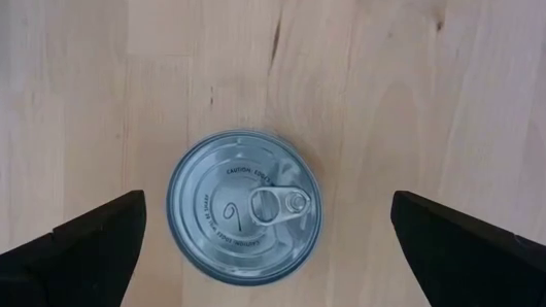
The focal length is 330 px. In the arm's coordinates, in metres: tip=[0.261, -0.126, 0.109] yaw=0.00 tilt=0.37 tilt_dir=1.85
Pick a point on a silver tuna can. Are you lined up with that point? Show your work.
Silver tuna can: pixel (244, 207)
Where the gripper would land: (266, 185)
Gap right in the image ~ -0.011 m
Gap up in the image ~ -0.012 m
Image right, in the arm's axes = (cos(yaw), sin(yaw)) = (cos(0.00), sin(0.00)) = (1.000, 0.000)
Image up, in the arm's axes = (-sin(yaw), cos(yaw)) = (0.000, 1.000)
Move = gap right * image right + gap up * image up = -0.011 * (1.000, 0.000) + (-0.012) * (0.000, 1.000) = (-0.011, -0.012) m
Target = tip + move = (0.261, -0.126) + (-0.011, -0.012) = (0.250, -0.138) m
Length of the move = sqrt((-0.011)**2 + (-0.012)**2) = 0.016 m
Lined up (within 0.02 m)? 0.016 < 0.02, so yes
